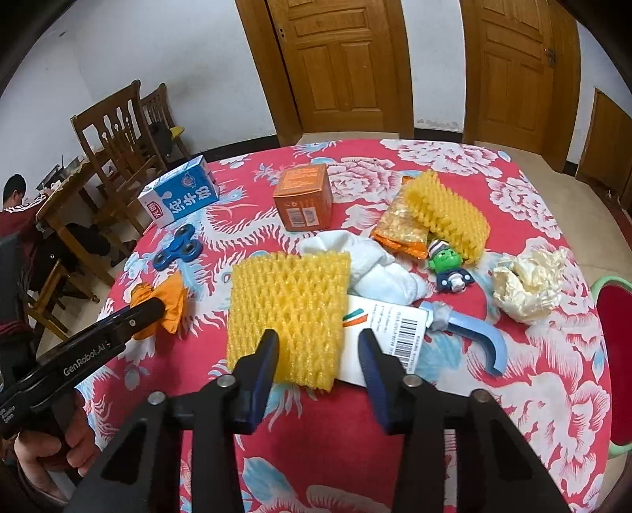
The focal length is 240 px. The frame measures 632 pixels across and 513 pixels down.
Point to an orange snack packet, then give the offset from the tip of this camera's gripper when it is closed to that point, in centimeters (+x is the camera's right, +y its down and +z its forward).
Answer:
[403, 225], offset (6.9, -7.6, 5.6)

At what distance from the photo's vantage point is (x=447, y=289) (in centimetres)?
15.4

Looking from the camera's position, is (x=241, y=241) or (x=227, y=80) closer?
(x=241, y=241)

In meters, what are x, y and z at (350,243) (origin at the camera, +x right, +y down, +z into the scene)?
(0.022, -0.020, 0.156)

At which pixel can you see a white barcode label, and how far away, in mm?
(383, 328), 125 mm

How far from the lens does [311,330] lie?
124 mm

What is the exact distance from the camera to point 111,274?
4.060ft

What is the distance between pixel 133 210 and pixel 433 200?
48.16 inches

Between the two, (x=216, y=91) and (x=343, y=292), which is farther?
(x=216, y=91)

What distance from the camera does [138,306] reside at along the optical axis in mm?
150

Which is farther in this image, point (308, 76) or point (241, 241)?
point (308, 76)

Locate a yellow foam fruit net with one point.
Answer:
[288,308]

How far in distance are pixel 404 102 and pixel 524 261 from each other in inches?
61.67

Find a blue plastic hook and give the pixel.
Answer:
(474, 332)

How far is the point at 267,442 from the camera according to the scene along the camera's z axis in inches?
4.88

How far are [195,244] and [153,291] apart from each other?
3.18 inches

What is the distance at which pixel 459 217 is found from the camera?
6.40 inches

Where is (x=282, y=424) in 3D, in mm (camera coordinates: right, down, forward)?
(-21, 94, 130)

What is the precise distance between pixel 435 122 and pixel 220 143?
1688 mm

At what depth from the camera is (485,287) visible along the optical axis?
15.4 centimetres

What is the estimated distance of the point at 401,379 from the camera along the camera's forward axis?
7.8 centimetres
